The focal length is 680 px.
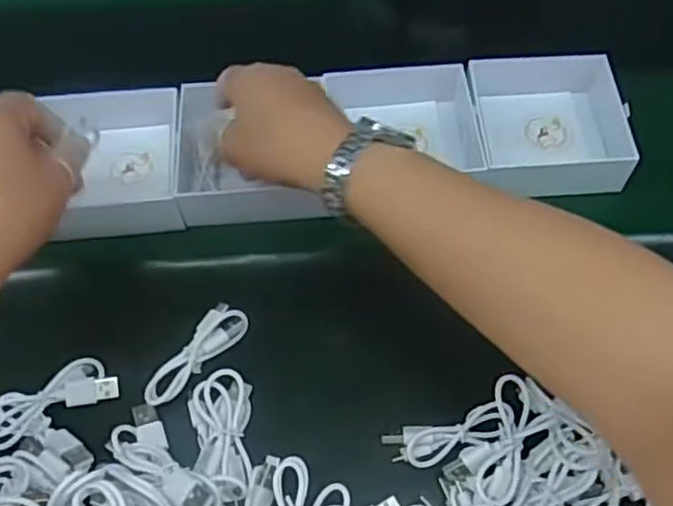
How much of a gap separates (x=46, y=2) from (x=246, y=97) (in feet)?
2.605

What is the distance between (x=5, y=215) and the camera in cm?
31.4

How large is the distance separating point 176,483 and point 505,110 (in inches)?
13.76

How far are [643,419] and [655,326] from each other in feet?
0.127

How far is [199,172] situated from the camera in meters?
0.477

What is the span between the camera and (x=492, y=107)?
0.512 m

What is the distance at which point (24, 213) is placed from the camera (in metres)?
0.326

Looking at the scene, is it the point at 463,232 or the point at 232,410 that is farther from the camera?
the point at 232,410

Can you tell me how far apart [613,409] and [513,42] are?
0.705 metres

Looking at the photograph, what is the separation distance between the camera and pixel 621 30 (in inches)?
34.51

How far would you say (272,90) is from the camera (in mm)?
384

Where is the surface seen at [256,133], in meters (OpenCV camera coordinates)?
(-0.044, -0.066, 0.383)

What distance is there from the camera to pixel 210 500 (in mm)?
318

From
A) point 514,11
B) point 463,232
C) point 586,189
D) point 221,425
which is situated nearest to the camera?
point 463,232

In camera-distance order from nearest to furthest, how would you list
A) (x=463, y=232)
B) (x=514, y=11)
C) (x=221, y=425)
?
(x=463, y=232) → (x=221, y=425) → (x=514, y=11)

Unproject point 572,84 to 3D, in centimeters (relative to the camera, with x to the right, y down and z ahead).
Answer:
(18.0, -12.8, 52.5)

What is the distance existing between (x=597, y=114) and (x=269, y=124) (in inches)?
10.31

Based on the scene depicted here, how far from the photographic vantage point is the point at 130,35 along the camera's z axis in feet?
3.454

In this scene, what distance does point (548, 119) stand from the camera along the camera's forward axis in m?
0.507

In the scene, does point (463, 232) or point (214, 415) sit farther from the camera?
point (214, 415)

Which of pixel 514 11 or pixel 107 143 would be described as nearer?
pixel 107 143

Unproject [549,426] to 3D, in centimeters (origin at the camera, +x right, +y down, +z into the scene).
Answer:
(11.4, 9.3, 35.8)

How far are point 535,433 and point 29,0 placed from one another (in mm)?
982
